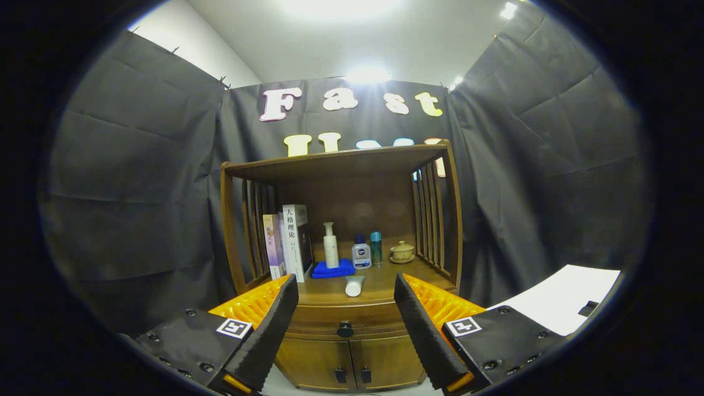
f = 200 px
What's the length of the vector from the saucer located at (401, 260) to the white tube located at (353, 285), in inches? Roughly 9.9 in.
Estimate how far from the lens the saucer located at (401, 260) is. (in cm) It's roughly 64.8 cm from the lens.
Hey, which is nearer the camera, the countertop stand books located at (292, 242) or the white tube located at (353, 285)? The white tube is closer.
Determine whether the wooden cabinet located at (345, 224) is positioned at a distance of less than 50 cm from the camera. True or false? False.
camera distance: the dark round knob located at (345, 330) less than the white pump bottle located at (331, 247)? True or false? True.
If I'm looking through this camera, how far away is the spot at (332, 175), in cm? It's roughly 68.7 cm from the lens.
